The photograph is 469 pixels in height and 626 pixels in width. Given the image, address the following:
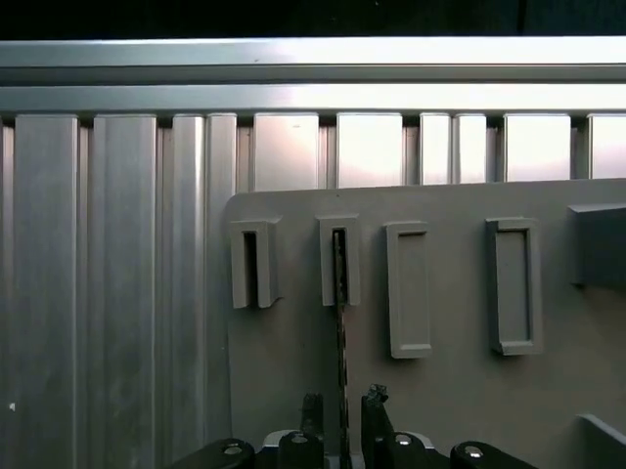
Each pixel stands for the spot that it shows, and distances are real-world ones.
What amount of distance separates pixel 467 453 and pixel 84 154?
0.660 ft

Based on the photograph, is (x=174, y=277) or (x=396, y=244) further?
(x=174, y=277)

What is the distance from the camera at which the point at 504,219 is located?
6.89 inches

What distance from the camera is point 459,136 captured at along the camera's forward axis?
183 mm

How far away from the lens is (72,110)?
0.186m

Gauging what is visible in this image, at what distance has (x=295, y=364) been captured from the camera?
0.592 ft

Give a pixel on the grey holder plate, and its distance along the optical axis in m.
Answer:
(284, 371), 0.181 m

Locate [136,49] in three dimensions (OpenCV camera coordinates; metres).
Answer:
(-0.084, -0.091, 0.184)

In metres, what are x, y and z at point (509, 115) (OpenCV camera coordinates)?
(0.094, -0.059, 0.182)

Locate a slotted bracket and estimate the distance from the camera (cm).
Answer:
[325, 265], 16.2 cm

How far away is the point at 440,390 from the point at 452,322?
0.032 meters

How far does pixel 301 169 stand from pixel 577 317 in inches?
5.68

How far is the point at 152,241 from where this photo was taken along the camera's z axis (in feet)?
0.612

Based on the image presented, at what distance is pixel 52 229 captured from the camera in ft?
0.617

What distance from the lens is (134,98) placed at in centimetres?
18.5

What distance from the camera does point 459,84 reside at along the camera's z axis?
183 millimetres

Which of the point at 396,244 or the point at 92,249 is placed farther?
the point at 92,249

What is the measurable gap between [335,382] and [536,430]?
0.315 feet
